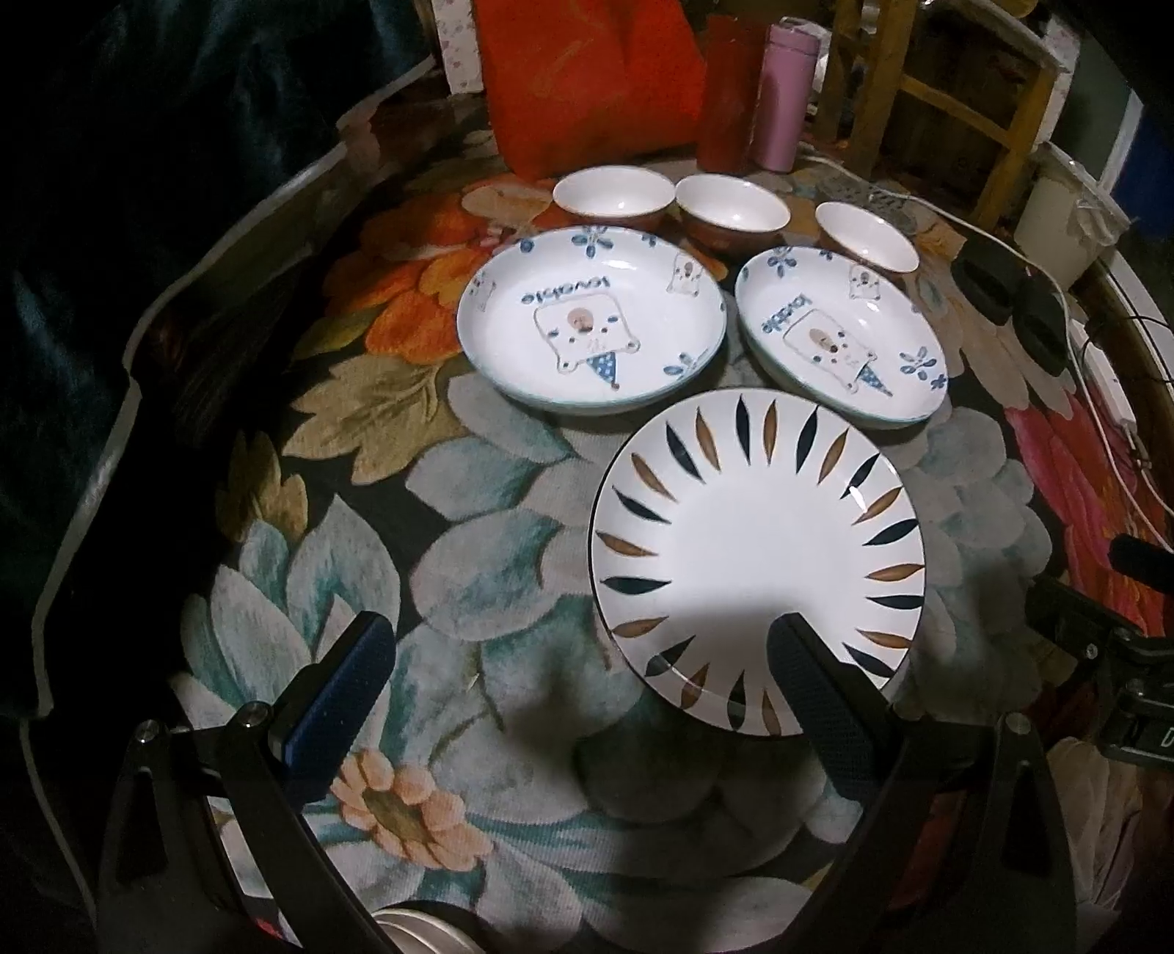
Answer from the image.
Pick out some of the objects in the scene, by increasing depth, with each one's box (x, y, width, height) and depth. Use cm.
1. white patterned plate: [590, 389, 335, 346], 25.6 cm
2. white bear print bowl: [735, 247, 214, 181], 31.9 cm
3. white bear print bowl: [456, 226, 270, 189], 32.0 cm
4. small white bowl: [815, 202, 104, 72], 34.9 cm
5. small white bowl: [553, 165, 121, 66], 36.9 cm
6. small white bowl: [676, 174, 114, 79], 36.9 cm

